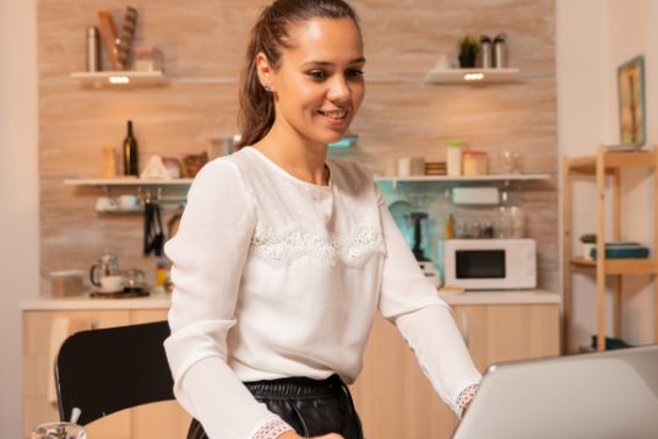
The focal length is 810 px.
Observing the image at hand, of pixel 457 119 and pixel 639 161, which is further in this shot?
pixel 457 119

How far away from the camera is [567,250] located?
4.26m

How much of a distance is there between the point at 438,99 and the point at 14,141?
7.47 ft

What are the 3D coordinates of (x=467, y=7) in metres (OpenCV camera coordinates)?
(0.74, -1.13, 4.36)

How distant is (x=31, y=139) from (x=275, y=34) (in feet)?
10.9

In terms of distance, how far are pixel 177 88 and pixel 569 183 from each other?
2.14 m

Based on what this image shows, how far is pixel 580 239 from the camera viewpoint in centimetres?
424

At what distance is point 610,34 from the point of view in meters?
4.32

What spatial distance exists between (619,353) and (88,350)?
1.01 meters

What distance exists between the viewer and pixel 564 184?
4225mm

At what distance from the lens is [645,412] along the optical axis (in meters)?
0.85

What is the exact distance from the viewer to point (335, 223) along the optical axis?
4.80ft

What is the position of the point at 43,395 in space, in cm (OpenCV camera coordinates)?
(-131, 81, 371)

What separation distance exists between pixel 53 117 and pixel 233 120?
3.14ft

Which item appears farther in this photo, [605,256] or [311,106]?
[605,256]

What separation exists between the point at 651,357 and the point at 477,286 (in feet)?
10.5

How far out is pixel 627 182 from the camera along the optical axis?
410 cm

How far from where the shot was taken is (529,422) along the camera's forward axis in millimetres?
743

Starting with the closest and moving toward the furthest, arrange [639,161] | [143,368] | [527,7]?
1. [143,368]
2. [639,161]
3. [527,7]

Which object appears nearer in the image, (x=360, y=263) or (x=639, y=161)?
(x=360, y=263)

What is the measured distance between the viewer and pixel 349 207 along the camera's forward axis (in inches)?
59.0

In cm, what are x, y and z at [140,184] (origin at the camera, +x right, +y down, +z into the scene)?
(-101, -19, 435)

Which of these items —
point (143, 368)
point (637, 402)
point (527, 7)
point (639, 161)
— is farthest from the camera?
point (527, 7)
